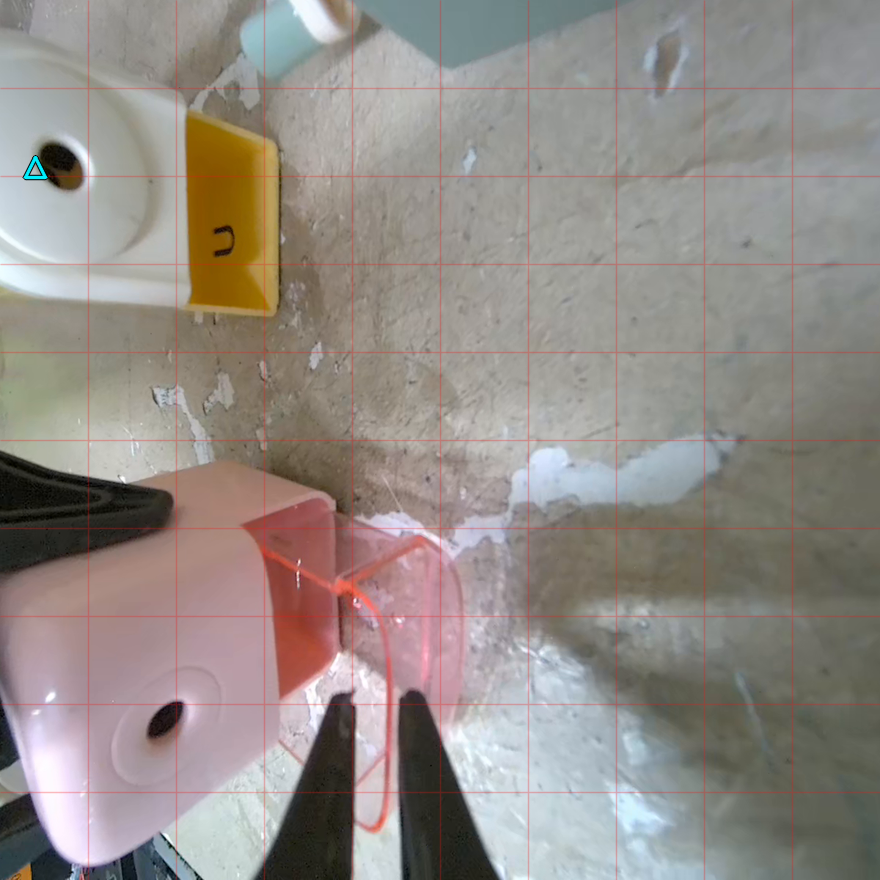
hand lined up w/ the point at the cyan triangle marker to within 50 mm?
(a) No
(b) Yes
(a)
